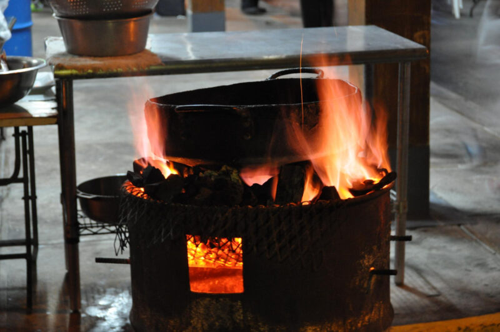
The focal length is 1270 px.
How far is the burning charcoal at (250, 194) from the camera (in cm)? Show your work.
Opposite edges: (245, 184), (245, 205)
True span ≈ 6.7 cm
Span in pixels = 205 − 184 = 21 px
Depth = focal length × true span / span in pixels = 1270 × 6.7 / 21 = 405.2 cm
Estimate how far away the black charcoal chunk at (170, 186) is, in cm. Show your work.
Opposite edges: (157, 199), (182, 177)
True span ≈ 10.5 cm
Span in pixels = √((182 − 157)² + (199 − 177)²) = 33 px
Depth = focal length × true span / span in pixels = 1270 × 10.5 / 33 = 404.1 cm
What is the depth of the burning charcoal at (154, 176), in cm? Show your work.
Opposite edges: (141, 175), (163, 175)
True span ≈ 7.3 cm
Span in pixels = 163 − 141 = 22 px
Depth = focal length × true span / span in pixels = 1270 × 7.3 / 22 = 421.4 cm
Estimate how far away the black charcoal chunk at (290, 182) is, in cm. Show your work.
Opposite edges: (296, 162), (284, 204)
True span ≈ 13.6 cm
Span in pixels = √((296 − 284)² + (204 − 162)²) = 44 px
Depth = focal length × true span / span in pixels = 1270 × 13.6 / 44 = 392.5 cm
